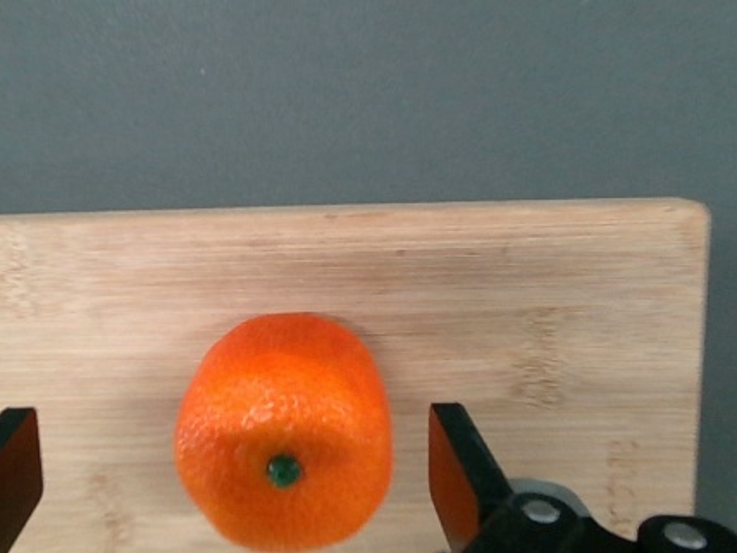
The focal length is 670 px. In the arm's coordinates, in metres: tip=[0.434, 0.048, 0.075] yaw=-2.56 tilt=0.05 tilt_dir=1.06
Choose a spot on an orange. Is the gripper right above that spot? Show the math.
Orange: pixel (283, 434)
Going straight down, the gripper lands at: (245, 413)
Offset right in the picture: about 0.011 m
Offset up in the picture: about -0.006 m
Picture right, in the arm's axes = (cos(yaw), sin(yaw)) = (cos(-2.56), sin(-2.56)) = (-0.836, -0.549)
Picture up, in the arm's axes = (-sin(yaw), cos(yaw)) = (0.549, -0.836)
Move = offset right * picture right + offset up * picture up = 0.011 * (-0.836, -0.549) + (-0.006) * (0.549, -0.836) = (-0.012, -0.001) m
Goal = tip + move = (0.434, 0.048) + (-0.012, -0.001) = (0.422, 0.047) m
Distance to move = sqrt((-0.012)^2 + (-0.001)^2) = 0.012 m
Lined up (within 0.02 m)? 0.012 < 0.02, so yes
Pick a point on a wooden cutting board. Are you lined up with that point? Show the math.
Wooden cutting board: pixel (551, 317)
Going straight down, the gripper lands at: (245, 413)
Offset right in the picture: about 0.102 m
Offset up in the picture: about 0.010 m
Picture right, in the arm's axes = (cos(yaw), sin(yaw)) = (cos(-2.56), sin(-2.56)) = (-0.836, -0.549)
Picture up, in the arm's axes = (-sin(yaw), cos(yaw)) = (0.549, -0.836)
Move = offset right * picture right + offset up * picture up = 0.102 * (-0.836, -0.549) + 0.010 * (0.549, -0.836) = (-0.080, -0.064) m
Goal = tip + move = (0.434, 0.048) + (-0.080, -0.064) = (0.354, -0.016) m
Distance to move = sqrt((-0.080)^2 + (-0.064)^2) = 0.102 m
Lined up (within 0.02 m)? 0.102 >= 0.02, so no
